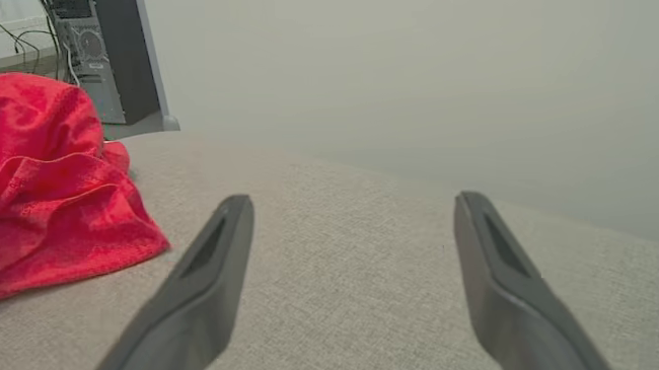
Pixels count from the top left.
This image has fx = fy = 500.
Is the point at (x=579, y=272) further back in the scene than the point at (x=423, y=60)?
A) Yes
B) No
B
I want to know how far the point at (x=152, y=252) is from the point at (x=641, y=67).
A) 74.8 cm
B) 49.6 cm
B
How far does the point at (x=579, y=272) sit from the point at (x=423, y=60)?
A) 28.8 cm
B) 58.1 cm
C) 20.3 cm
D) 40.9 cm
D
Tell me by how much the point at (x=152, y=252) is farther from the camera than the point at (x=228, y=308).
A) 3.8 cm
B) 6.8 cm
C) 12.4 cm
D) 22.5 cm
D
The point at (x=641, y=67) — depth?
A) 23.5 cm
B) 34.1 cm
C) 49.6 cm
C
Estimate how far from the lens the point at (x=577, y=263) is.
A) 41.8 cm
B) 28.7 cm
B
How much is the distance from the point at (x=228, y=308) to the point at (x=577, y=263)?
A) 15.3 cm
B) 25.8 cm
B
